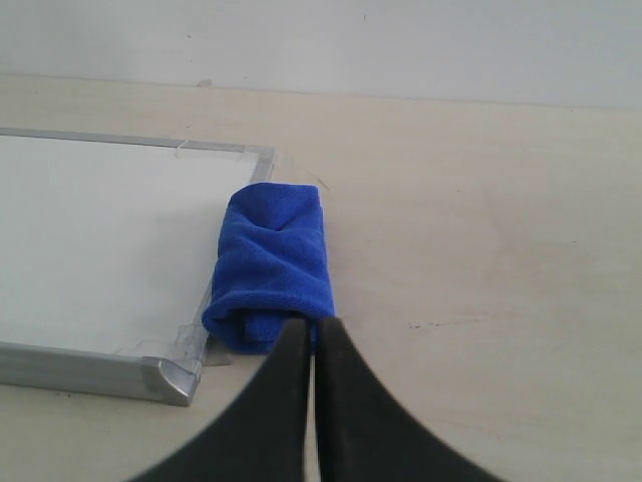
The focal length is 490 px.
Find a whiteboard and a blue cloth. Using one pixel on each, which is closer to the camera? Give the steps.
Whiteboard: at (110, 220), depth ≈ 43.2 cm
Blue cloth: at (271, 278), depth ≈ 30.2 cm
Depths: 30.2 < 43.2
Closer: blue cloth
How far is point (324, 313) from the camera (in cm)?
29.5
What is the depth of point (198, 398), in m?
0.297
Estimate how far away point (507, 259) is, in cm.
39.7
